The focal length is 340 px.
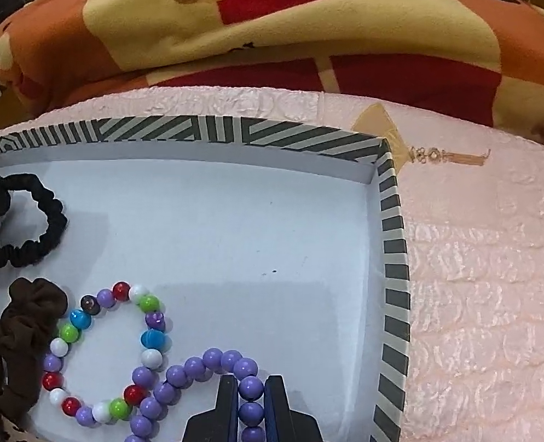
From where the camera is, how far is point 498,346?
0.143 meters

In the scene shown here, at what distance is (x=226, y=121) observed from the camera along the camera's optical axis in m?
0.188

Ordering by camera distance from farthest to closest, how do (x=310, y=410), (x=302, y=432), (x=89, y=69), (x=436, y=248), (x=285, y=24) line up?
1. (x=89, y=69)
2. (x=285, y=24)
3. (x=436, y=248)
4. (x=310, y=410)
5. (x=302, y=432)

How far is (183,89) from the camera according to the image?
222mm

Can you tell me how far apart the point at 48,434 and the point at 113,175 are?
0.164 metres

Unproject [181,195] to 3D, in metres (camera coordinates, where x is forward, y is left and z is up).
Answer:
(0.195, 0.052, 0.017)

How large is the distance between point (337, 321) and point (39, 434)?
0.512 feet

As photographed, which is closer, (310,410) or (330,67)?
(310,410)

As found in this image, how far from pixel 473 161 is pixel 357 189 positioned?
0.323 ft

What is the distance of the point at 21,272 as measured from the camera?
16.5 cm

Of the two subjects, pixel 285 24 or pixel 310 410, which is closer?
pixel 310 410

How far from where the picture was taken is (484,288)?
0.164 meters

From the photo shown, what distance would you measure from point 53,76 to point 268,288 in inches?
9.89

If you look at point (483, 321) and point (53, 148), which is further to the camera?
point (53, 148)

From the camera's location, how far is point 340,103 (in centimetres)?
22.2

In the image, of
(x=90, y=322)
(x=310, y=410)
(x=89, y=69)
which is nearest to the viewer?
(x=310, y=410)

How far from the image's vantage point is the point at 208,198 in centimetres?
19.3

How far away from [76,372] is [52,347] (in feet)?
0.055

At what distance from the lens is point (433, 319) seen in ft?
0.499

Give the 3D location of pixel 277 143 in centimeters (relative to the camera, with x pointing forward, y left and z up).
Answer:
(19.4, -0.3, 4.6)

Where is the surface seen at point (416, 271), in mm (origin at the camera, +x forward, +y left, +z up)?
(169, -78, -24)

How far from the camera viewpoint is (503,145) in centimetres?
21.6

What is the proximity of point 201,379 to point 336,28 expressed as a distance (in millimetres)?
228
